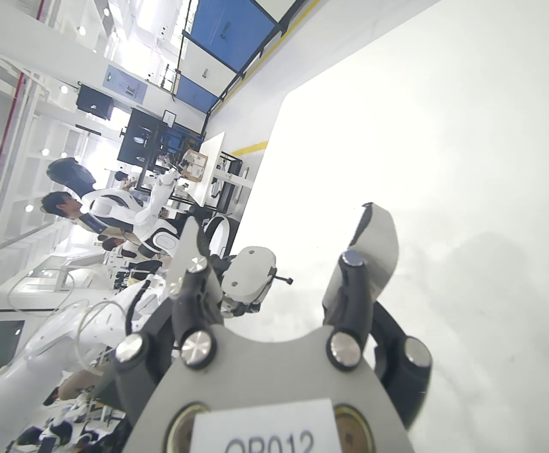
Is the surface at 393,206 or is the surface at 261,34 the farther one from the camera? The farther one is the surface at 261,34.
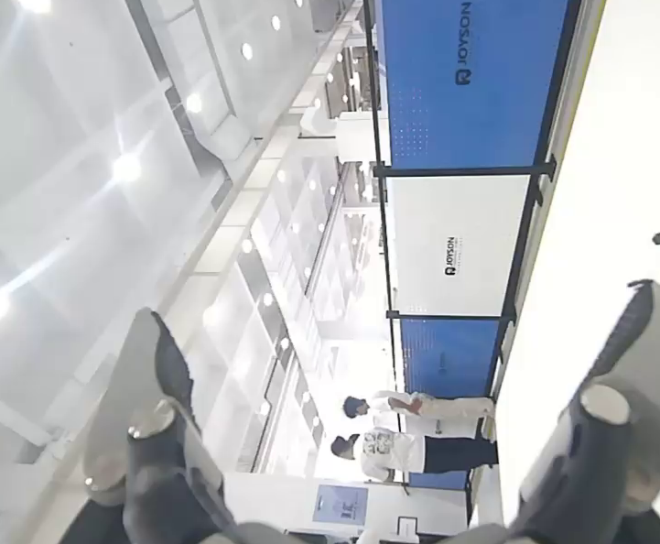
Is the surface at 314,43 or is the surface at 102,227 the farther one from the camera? The farther one is the surface at 314,43.
